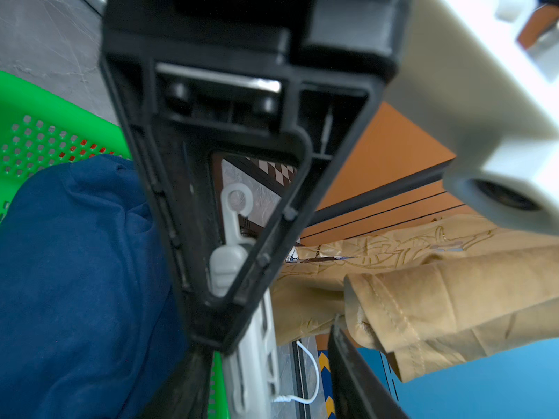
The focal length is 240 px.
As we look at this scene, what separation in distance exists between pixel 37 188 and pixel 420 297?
28.6 cm

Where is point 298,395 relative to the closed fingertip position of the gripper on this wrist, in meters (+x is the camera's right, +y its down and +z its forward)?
(0.038, 0.279, 0.358)

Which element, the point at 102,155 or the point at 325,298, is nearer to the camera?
the point at 102,155

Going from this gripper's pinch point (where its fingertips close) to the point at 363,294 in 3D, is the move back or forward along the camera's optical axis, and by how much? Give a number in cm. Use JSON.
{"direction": "forward", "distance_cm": 4.6}

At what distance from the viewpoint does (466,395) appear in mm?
449

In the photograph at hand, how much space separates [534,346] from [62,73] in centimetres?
80.7

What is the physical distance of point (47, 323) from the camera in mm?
136

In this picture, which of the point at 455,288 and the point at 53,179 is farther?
the point at 53,179

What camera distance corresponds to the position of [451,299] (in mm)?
124

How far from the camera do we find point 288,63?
43 millimetres

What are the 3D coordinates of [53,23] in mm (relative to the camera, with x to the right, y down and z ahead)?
(-288, -220, 283)

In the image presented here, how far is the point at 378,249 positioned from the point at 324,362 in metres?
0.312

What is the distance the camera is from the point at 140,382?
17.0cm

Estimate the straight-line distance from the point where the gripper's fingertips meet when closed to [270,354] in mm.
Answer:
18

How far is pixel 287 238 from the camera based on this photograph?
5.6 centimetres

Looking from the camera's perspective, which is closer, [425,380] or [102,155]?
[102,155]

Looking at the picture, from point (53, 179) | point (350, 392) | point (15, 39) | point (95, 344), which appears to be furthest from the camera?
point (15, 39)

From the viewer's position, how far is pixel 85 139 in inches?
7.81

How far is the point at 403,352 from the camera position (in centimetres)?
17.0

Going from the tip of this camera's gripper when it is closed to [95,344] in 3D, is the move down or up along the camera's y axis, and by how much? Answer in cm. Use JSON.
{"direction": "down", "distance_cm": 3.4}

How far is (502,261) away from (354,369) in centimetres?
11.3

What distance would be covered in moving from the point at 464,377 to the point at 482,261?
481mm

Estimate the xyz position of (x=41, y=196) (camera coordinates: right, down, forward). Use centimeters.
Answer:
(-19.1, -1.0, 18.1)

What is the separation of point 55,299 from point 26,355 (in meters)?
0.028

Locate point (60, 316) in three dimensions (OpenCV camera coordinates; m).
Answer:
(-0.137, 0.062, 0.142)

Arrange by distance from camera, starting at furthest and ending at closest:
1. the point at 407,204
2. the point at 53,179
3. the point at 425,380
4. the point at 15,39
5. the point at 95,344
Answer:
the point at 407,204 → the point at 425,380 → the point at 15,39 → the point at 53,179 → the point at 95,344

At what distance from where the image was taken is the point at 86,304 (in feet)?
0.507
